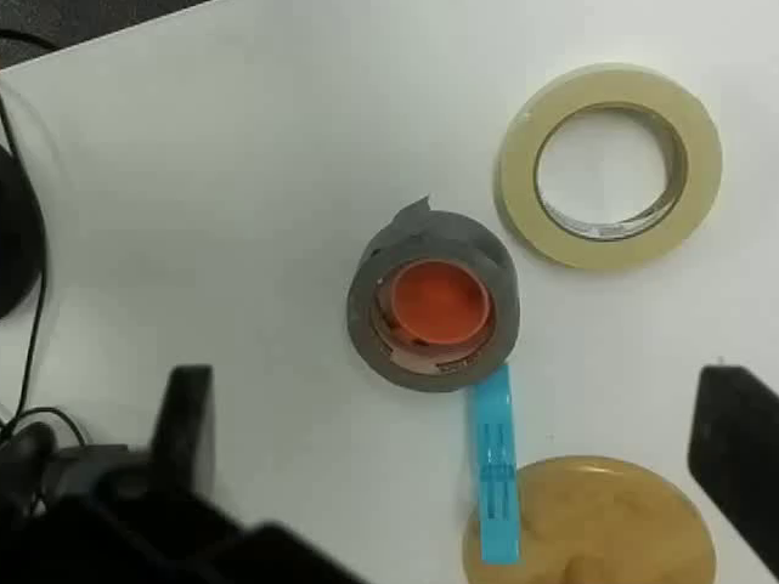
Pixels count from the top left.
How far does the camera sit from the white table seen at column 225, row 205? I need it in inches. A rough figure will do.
23 inches
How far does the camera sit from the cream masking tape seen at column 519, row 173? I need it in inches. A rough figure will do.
21 inches
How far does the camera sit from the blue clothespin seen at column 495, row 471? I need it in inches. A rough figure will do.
22 inches
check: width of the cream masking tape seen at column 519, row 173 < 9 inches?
yes
